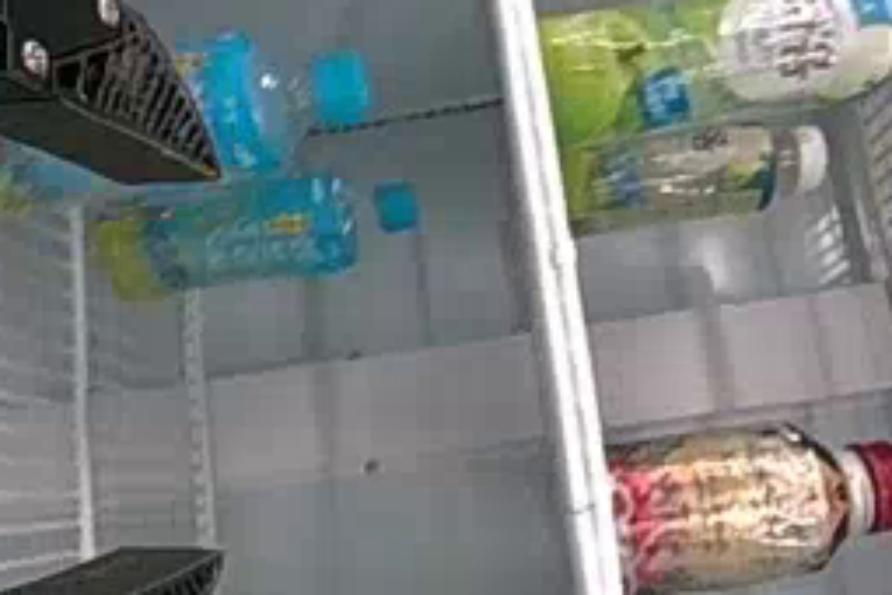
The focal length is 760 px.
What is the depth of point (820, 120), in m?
0.637
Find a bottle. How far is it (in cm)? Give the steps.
Pixel: (739, 502)
Opposite edges: (756, 433), (775, 578)
Apparent size = √((775 - 756)² + (578 - 433)²) = 146 px
Real size ≈ 5.9 cm
Distance = focal length × real size / apparent size = 760 × 5.9 / 146 = 30.7 cm
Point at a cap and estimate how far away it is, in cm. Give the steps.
Pixel: (337, 71)
Opposite edges: (337, 55), (347, 124)
Apparent size = √((347 - 337)² + (124 - 55)²) = 70 px
Real size ≈ 3.1 cm
Distance = focal length × real size / apparent size = 760 × 3.1 / 70 = 33.7 cm
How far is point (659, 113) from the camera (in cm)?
31.3
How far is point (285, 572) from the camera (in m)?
0.611
